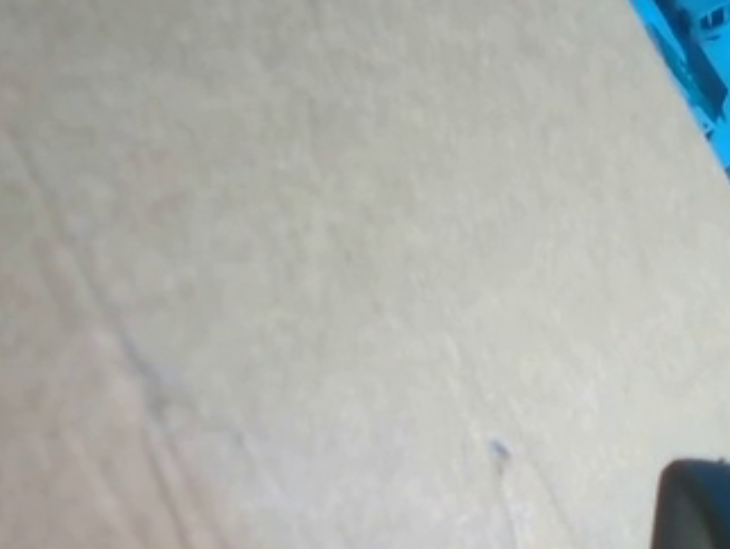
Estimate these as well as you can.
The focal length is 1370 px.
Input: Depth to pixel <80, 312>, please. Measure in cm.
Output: approx. 14.1 cm
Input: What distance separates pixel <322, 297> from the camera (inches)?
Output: approx. 7.1 in
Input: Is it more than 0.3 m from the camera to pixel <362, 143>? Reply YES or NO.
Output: NO
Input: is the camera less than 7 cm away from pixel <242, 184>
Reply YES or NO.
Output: NO
